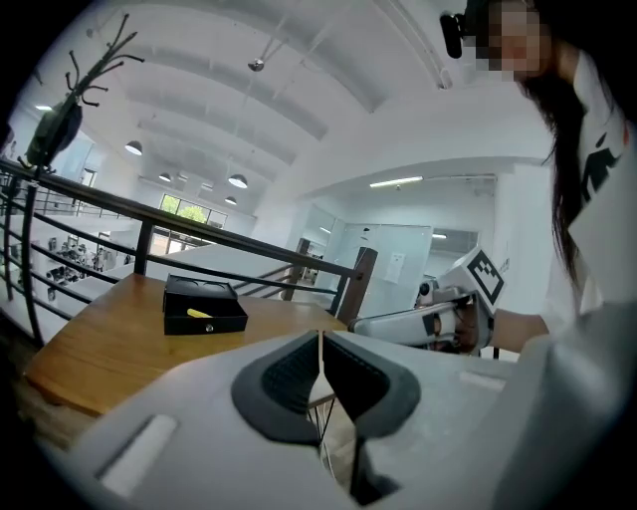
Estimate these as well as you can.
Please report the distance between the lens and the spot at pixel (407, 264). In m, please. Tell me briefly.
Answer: The camera is 2.66m from the spot at pixel (407, 264).
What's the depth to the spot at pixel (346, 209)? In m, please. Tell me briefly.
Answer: That's 4.01m.
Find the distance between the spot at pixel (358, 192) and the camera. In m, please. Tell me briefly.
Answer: Approximately 3.75m.
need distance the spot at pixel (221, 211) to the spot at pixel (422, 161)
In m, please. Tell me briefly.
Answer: Looks like 5.95m.
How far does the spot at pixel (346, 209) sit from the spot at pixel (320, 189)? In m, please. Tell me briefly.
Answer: About 1.87m apart.
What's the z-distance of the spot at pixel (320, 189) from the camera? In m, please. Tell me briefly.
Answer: I'd estimate 2.31m.
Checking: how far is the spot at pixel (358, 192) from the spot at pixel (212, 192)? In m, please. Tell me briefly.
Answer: roughly 4.86m
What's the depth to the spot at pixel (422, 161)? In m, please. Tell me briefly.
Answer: The camera is 1.02m from the spot at pixel (422, 161).
